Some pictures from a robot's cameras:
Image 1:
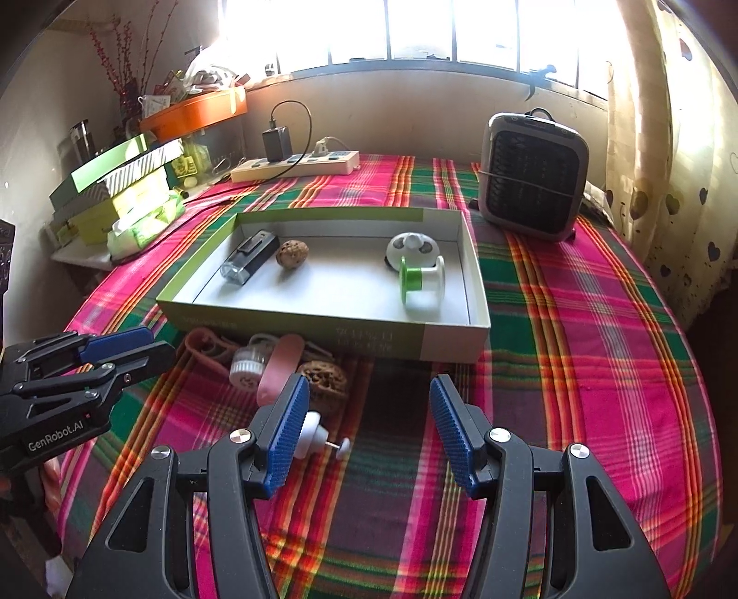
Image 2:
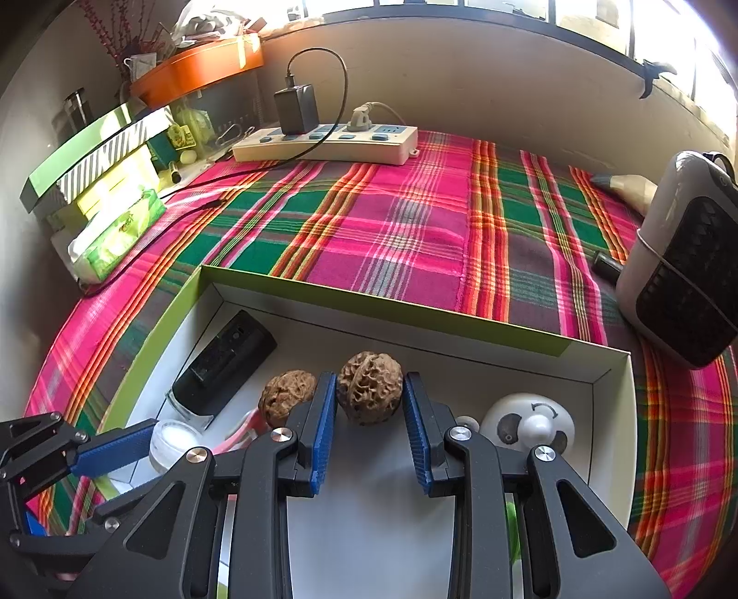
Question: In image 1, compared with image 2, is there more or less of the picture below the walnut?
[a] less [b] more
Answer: [b] more

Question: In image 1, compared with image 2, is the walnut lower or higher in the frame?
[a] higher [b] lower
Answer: [a] higher

